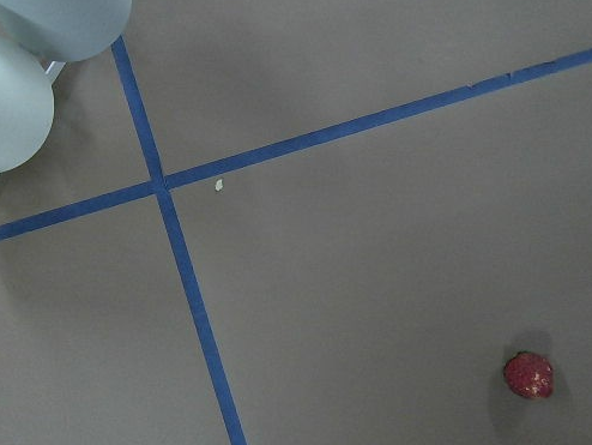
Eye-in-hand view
- quick q: point x=422, y=179 under 19 cm from the cam? Write 1 for yes and 0 for no.
- 0
- From where the camera sits, does point x=62, y=58 lie nearer than point x=42, y=217? Write 1 for yes and 0 for no.
- 1
- closest to cam between point x=230, y=347 and point x=56, y=5?
- Point x=56, y=5.
- What's the distance to point x=88, y=299 from the camera position (centimeters)?
- 38 cm.
